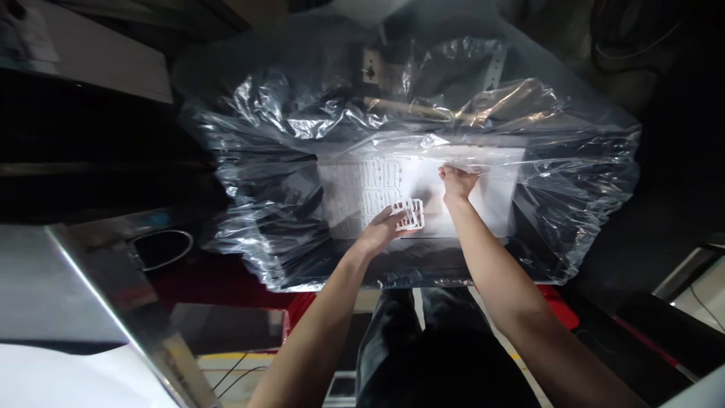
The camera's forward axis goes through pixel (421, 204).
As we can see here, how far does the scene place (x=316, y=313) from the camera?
0.239 metres

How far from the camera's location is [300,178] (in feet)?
0.997

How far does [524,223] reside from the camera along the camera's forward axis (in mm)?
428

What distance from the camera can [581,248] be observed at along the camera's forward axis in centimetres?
33.0

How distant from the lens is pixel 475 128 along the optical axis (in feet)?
0.771

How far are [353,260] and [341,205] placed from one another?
0.229 meters

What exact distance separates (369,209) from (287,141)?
26.1cm

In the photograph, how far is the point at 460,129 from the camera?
23.4cm

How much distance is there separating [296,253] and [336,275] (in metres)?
0.119

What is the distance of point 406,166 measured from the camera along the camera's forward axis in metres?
0.433

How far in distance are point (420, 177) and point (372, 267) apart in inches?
11.18

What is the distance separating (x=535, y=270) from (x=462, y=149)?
0.378 m

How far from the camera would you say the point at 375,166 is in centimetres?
42.9

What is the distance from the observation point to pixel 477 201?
47.8 cm

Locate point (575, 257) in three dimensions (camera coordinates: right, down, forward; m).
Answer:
(0.289, 0.133, 0.338)

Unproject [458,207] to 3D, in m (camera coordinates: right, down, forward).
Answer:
(0.066, 0.008, 0.313)

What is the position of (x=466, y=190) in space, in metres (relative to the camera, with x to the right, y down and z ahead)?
(0.084, -0.034, 0.338)

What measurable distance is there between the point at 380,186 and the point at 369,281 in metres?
0.274
